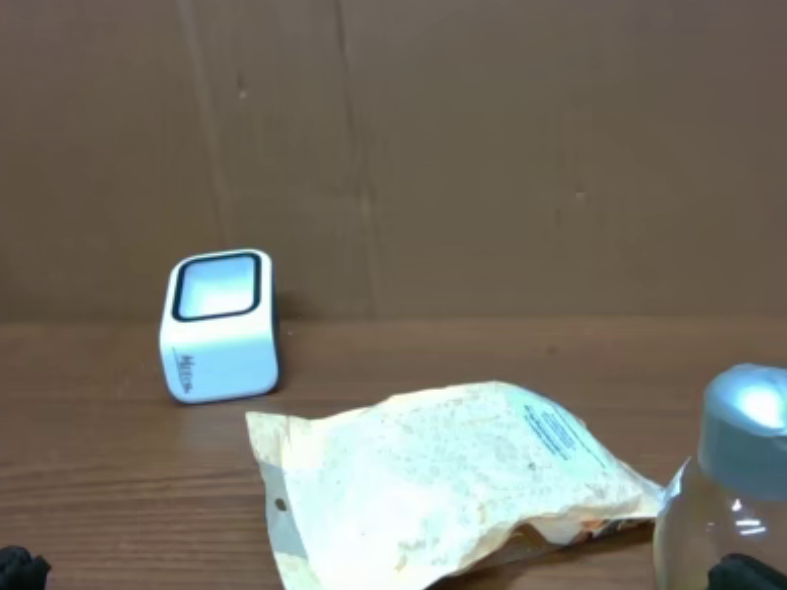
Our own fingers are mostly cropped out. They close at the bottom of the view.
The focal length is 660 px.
By how much should the gripper move forward to bring its tips level with the packet near (463, 467)? Measure in metres. Leave out the unit.
0.219
What lateral offset separates the packet near (463, 467) from the gripper's fingertips? Measure in metres. Leave out the unit. Count right as positive.
0.037
